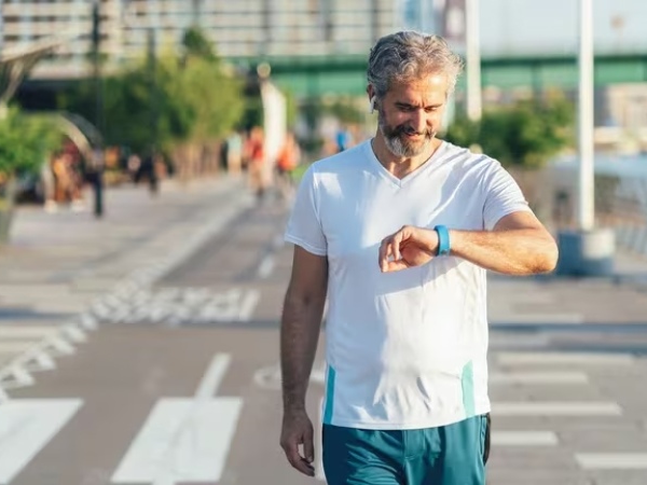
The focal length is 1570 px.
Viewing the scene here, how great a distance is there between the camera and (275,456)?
9.00 m

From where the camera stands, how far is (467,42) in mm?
41135

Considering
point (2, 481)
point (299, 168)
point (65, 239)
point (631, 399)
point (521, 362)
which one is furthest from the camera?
point (299, 168)

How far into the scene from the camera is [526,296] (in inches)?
729

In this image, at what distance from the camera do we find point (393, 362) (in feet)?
13.0

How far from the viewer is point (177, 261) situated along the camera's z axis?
24.5 meters

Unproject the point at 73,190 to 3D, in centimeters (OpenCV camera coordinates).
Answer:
(-703, -147, 4442)

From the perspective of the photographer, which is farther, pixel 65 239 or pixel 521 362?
pixel 65 239

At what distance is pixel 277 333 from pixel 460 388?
1114cm

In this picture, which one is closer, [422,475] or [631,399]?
[422,475]

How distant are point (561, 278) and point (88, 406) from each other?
11.0 metres

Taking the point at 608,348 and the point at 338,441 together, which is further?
the point at 608,348

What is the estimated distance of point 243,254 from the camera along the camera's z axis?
85.2 ft

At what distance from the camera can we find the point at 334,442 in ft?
13.4

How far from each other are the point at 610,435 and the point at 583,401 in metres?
1.32

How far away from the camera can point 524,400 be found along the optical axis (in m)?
10.9

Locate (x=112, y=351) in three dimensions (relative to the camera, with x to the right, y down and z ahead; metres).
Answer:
(-1.83, 0.95, 13.72)

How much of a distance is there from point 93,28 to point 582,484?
31048 mm

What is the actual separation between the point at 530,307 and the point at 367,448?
1337 centimetres

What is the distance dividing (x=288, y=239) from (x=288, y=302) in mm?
169

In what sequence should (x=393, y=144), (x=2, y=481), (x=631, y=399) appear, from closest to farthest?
(x=393, y=144) < (x=2, y=481) < (x=631, y=399)

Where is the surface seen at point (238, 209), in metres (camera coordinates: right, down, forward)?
(-2.30, -0.90, 42.85)

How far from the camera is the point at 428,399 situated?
3.96 m
